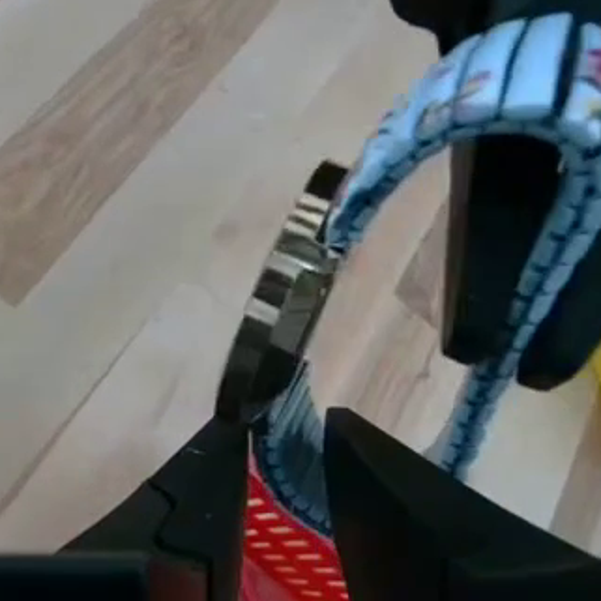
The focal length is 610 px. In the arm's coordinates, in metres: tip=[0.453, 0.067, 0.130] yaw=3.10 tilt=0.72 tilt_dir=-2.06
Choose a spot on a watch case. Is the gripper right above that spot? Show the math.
Watch case: pixel (281, 326)
Going straight down, the gripper lands at: (290, 434)
Offset right in the image: about -0.013 m
Offset up in the image: about 0.011 m
Image right, in the arm's axes = (cos(yaw), sin(yaw)) = (cos(3.10), sin(3.10)) = (-0.999, 0.042)
Image up, in the arm's axes = (-sin(yaw), cos(yaw)) = (-0.042, -0.999)
Move = offset right * image right + offset up * image up = -0.013 * (-0.999, 0.042) + 0.011 * (-0.042, -0.999) = (0.013, -0.012) m
Target = tip + move = (0.453, 0.067) + (0.013, -0.012) = (0.466, 0.055) m
Length of the move = sqrt(0.013^2 + (-0.012)^2) = 0.018 m
Lined up (within 0.02 m)? 0.018 < 0.02, so yes
